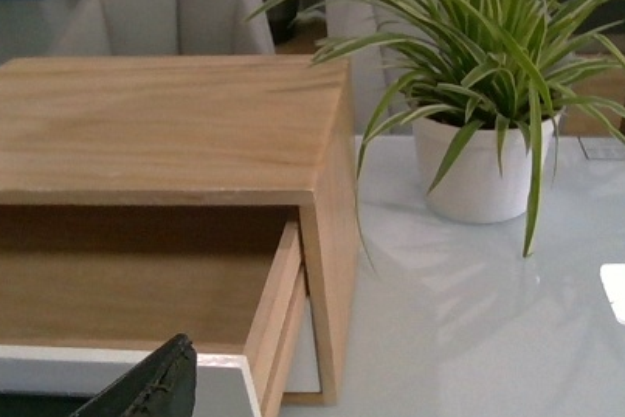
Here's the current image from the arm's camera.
What is the fingertip distance to the drawer at <28, 298>?
Approximately 43.0 cm.

